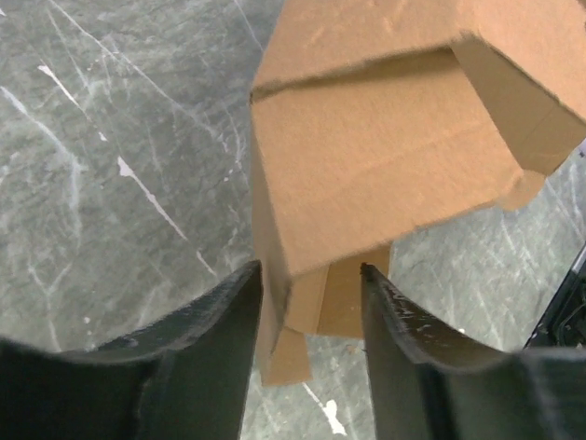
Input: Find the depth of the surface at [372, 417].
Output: 9.4 centimetres
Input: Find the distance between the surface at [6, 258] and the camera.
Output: 32.8 centimetres
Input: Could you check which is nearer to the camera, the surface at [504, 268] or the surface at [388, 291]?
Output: the surface at [388, 291]
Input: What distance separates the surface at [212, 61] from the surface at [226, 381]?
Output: 42.9 centimetres
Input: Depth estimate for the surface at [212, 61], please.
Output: 45.7 centimetres
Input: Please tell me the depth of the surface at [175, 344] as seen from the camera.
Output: 7.7 centimetres
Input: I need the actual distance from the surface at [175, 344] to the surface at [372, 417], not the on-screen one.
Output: 5.0 centimetres
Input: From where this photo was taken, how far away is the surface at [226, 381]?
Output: 9.1 centimetres
